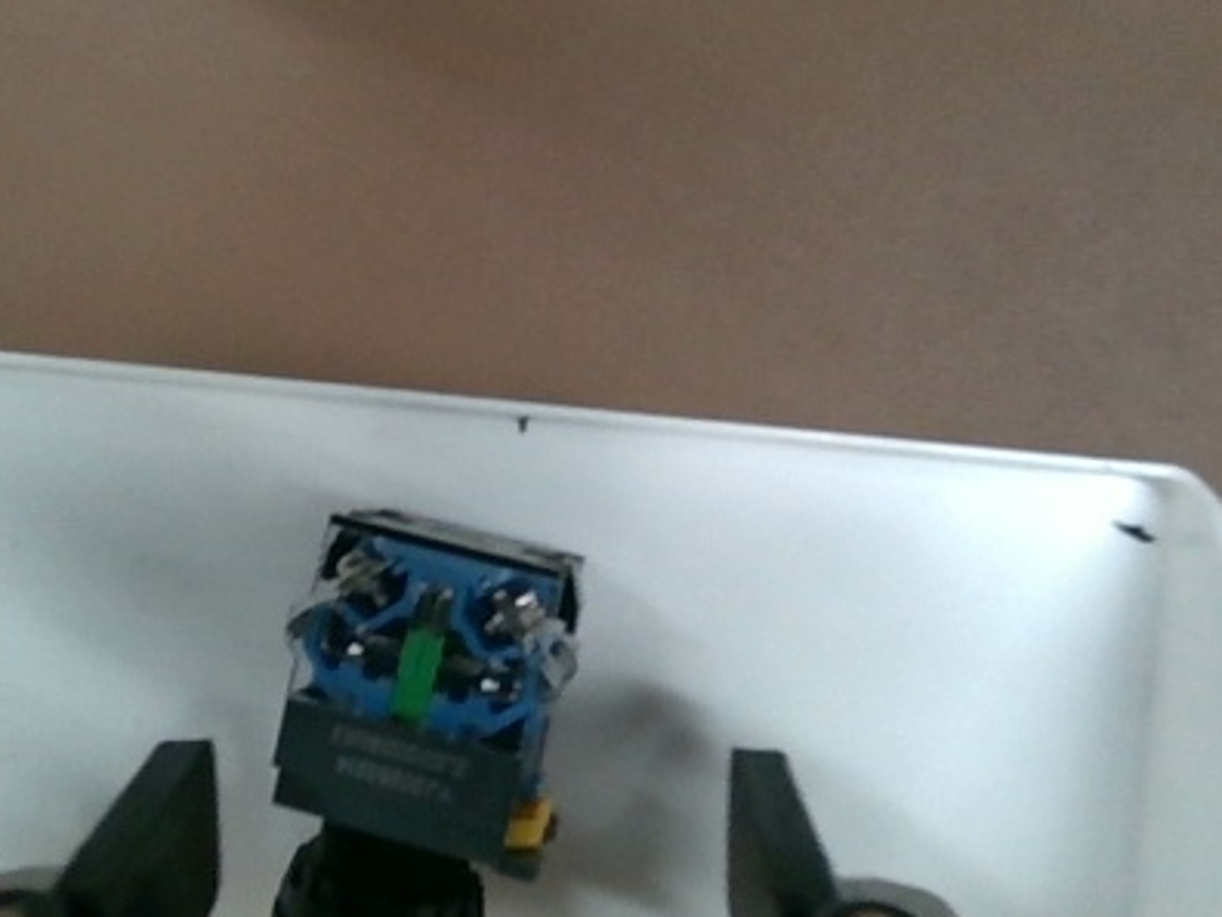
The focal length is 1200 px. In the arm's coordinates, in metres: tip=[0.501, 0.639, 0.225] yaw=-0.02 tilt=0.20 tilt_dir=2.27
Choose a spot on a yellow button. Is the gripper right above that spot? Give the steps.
Yellow button: pixel (411, 776)
Spot straight below the gripper: (478, 797)
Error right in the image ≈ -0.007 m
Error up in the image ≈ 0.006 m
Image right, in the arm's axes = (cos(yaw), sin(yaw)) = (cos(-0.02), sin(-0.02)) = (1.000, -0.020)
Image up, in the arm's axes = (-sin(yaw), cos(yaw)) = (0.020, 1.000)
Move = error right × image right + error up × image up = -0.007 × (1.000, -0.020) + 0.006 × (0.020, 1.000) = (-0.007, 0.006) m
New position = tip + move = (0.501, 0.639) + (-0.007, 0.006) = (0.494, 0.645) m
Length of the move = √((-0.007)² + 0.006²) = 0.009 m
Lined up (within 0.02 m)? 0.009 < 0.02, so yes
